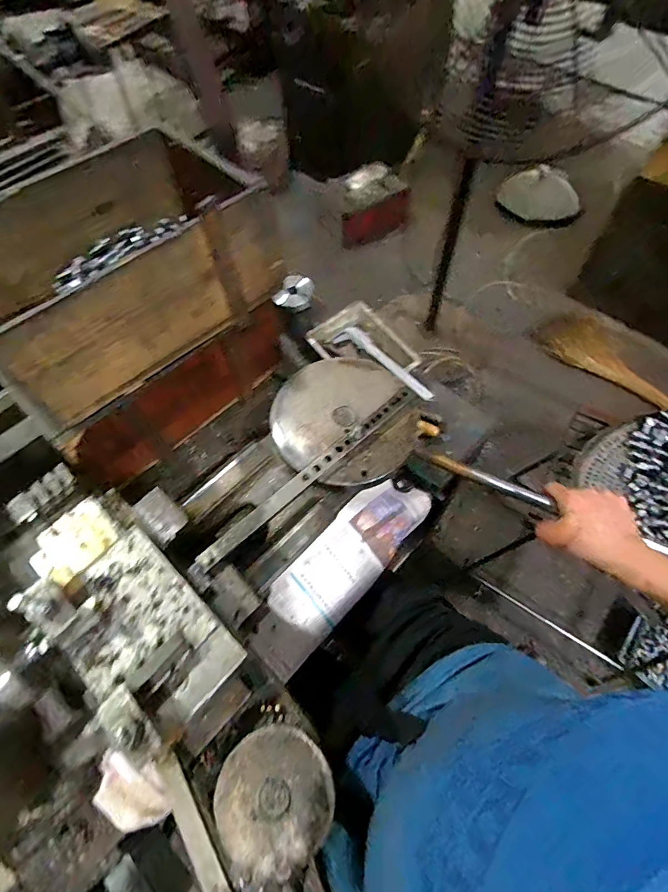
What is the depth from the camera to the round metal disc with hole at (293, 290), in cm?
75.4
